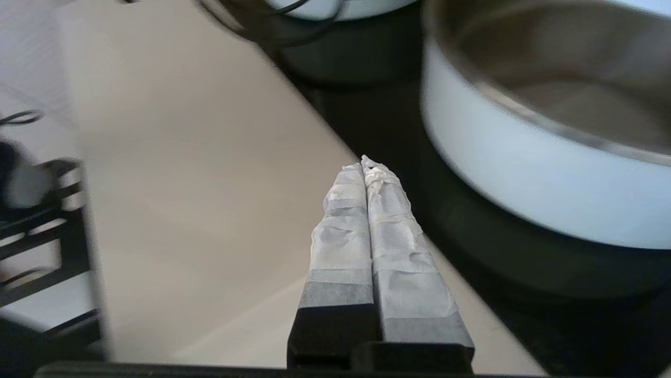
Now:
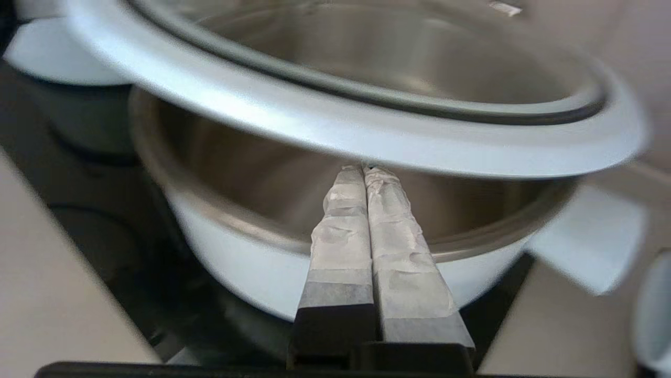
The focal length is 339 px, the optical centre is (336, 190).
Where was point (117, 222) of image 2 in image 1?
[373, 128]
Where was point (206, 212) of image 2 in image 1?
[527, 110]
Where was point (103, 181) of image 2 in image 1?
[356, 95]
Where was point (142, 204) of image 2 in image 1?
[390, 116]
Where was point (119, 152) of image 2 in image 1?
[363, 73]
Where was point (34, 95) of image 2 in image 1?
[289, 26]
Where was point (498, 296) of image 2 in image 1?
out of view
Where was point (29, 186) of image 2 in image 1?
[305, 96]
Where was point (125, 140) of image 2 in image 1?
[366, 64]
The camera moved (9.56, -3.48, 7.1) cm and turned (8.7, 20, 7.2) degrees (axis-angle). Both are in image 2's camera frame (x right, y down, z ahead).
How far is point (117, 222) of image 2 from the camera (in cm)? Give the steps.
In image 1: (373, 128)
Lens distortion: small
With the camera's turn undone = (373, 128) rotated by (-8.7, -20, -7.2) degrees = (248, 183)
Shift in x = 248 − 117 = 131 px
Pixels from centre = 248 − 336 = -88 px
Depth = (focal length × move right − pixels from centre × move ahead) / shift = (339 × 9.56 − (-88) × 7.1) / 131 = (3240.84 − (-624.8)) / 131 = 3865.64 / 131 = 29.5 cm
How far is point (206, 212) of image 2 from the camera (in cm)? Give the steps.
In image 1: (527, 110)
Lens distortion: small
With the camera's turn undone = (527, 110) rotated by (-8.7, -20, -7.2) degrees = (383, 156)
Shift in x = 383 − 206 = 177 px
Pixels from centre = 383 − 336 = 47 px
Depth = (focal length × move right − pixels from centre × move ahead) / shift = (339 × 9.56 − 47 × 7.1) / 177 = (3240.84 − 333.7) / 177 = 2907.14 / 177 = 16.4 cm
